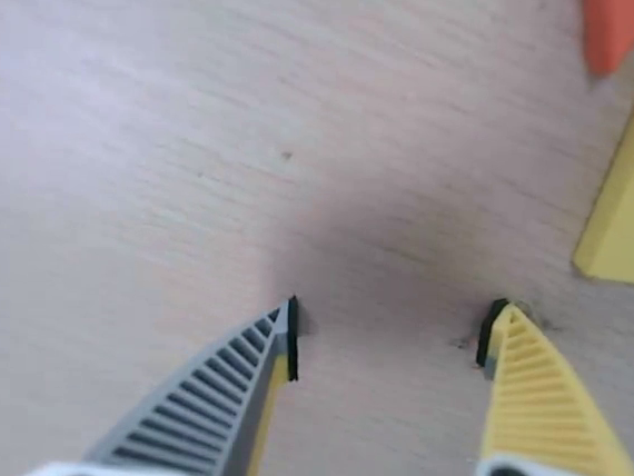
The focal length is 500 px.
measured depth of pixel column 554, row 160 (m) = 0.10
pixel column 433, row 68 z-depth (m) = 0.09
pixel column 117, row 122 range from camera (m) = 0.09
pixel column 586, row 33 depth (from camera) (m) = 0.08
